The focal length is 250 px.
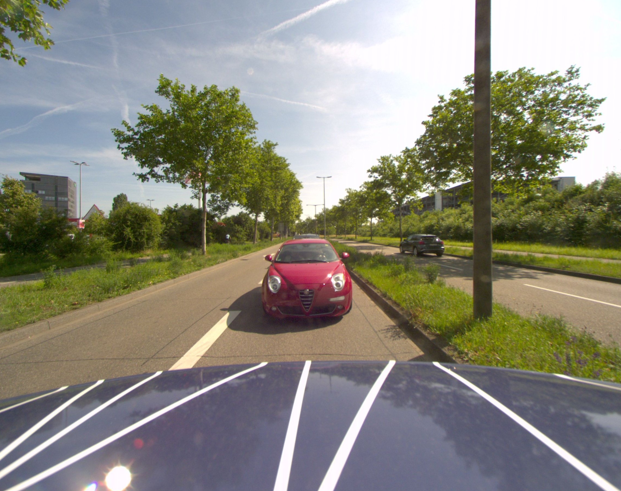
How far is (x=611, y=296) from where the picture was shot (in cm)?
674

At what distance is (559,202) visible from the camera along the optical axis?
2730cm

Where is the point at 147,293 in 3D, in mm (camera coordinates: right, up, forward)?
(-4643, -1345, 7102)

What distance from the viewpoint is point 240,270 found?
12.1 m

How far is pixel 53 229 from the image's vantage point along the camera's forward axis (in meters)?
12.9

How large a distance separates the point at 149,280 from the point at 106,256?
487 inches

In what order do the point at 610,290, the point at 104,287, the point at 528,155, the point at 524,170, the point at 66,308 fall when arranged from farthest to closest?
the point at 524,170 → the point at 528,155 → the point at 610,290 → the point at 104,287 → the point at 66,308

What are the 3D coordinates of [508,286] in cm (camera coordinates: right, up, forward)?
(624, -129, 794)

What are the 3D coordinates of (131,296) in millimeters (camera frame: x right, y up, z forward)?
(-4728, -1351, 6584)

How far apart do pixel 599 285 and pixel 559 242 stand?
18.5m

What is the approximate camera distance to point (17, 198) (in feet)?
57.9

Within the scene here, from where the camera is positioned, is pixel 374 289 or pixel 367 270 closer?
pixel 374 289

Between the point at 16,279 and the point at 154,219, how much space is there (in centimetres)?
924

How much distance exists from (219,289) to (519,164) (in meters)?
15.1

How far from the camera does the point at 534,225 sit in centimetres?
2464

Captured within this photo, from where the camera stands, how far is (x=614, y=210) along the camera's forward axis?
1952 centimetres

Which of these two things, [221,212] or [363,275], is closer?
[363,275]

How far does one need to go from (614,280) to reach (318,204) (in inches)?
2591

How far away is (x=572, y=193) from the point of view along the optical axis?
2567cm

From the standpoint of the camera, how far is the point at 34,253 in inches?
496

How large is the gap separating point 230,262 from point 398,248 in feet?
57.7

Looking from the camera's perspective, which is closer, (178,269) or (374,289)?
(374,289)

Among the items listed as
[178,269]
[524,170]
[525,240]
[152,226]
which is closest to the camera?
[178,269]
